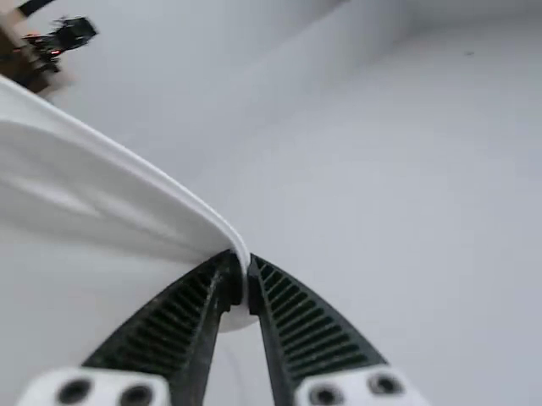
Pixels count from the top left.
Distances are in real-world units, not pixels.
Measured point to point, the point at [391, 261] and the point at [504, 369] are 143 millimeters apart.
From the lens, the point at [517, 218] is about 367 millimeters away.
From the camera's viewpoint, the closer of the point at [504, 369] and the point at [391, 261] is the point at [504, 369].
The point at [487, 278] sits 333 millimeters from the camera.
Measured from the camera, the point at [346, 207] is 504 millimeters away.
The range from the camera to the point at [480, 251] is 357 millimeters.
The depth of the point at [374, 73] is 835 millimeters.
